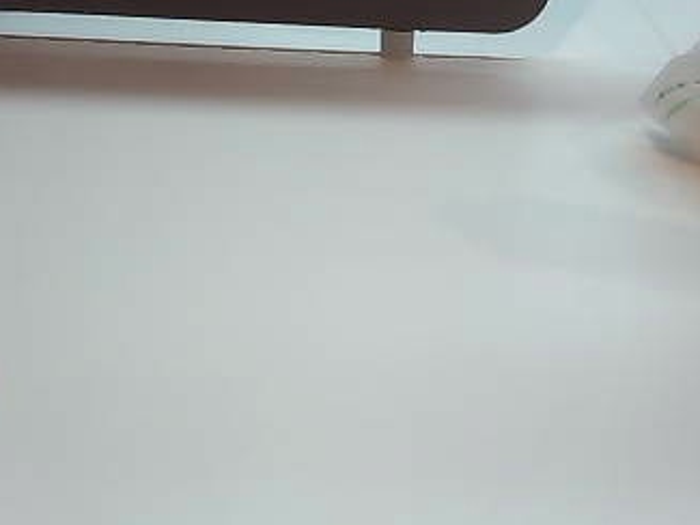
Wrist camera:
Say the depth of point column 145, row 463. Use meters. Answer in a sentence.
The camera is separated from point column 145, row 463 by 0.325 m.
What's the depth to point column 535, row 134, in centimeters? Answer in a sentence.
From where the picture was taken, point column 535, row 134 is about 57.6 cm away.
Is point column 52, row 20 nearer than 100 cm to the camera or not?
yes
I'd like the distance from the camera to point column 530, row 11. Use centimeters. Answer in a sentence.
Point column 530, row 11 sits 64.5 cm from the camera.
